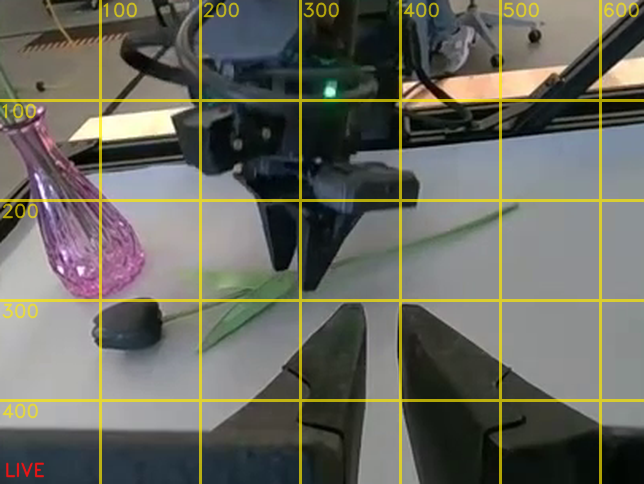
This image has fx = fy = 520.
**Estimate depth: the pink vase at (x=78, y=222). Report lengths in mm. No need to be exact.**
~383 mm

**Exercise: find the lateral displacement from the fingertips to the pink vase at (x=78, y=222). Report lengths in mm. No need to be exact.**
205 mm left

